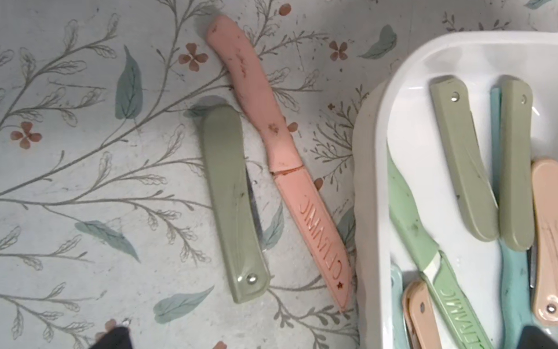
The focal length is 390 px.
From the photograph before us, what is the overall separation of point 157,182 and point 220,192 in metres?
0.035

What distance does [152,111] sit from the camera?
213mm

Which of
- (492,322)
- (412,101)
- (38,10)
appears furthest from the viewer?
(492,322)

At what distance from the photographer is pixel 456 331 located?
0.798ft

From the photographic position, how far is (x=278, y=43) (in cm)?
21.9

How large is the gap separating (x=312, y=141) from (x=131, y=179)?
99 mm

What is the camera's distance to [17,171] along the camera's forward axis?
207 mm

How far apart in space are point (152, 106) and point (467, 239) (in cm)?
20.5

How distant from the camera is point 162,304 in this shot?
22.4cm

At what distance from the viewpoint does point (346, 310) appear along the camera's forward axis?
0.240 m

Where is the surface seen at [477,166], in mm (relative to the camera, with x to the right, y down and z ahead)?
(123, -5, 230)

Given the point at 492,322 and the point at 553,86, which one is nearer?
the point at 553,86

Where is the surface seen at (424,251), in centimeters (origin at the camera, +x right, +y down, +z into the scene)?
(8.9, 4.3, 23.4)

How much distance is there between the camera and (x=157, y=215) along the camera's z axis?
219mm

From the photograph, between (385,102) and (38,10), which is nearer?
(385,102)

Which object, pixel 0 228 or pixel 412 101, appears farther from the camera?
pixel 412 101

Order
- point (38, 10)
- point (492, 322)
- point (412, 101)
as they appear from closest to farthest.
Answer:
point (38, 10) < point (412, 101) < point (492, 322)

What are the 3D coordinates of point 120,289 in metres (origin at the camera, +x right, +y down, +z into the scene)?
(-0.080, 0.053, 0.220)

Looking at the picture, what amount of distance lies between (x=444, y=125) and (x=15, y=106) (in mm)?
231

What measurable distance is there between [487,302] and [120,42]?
0.264 metres

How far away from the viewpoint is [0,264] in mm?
210

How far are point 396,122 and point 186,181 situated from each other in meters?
0.126

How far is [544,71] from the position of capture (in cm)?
20.9
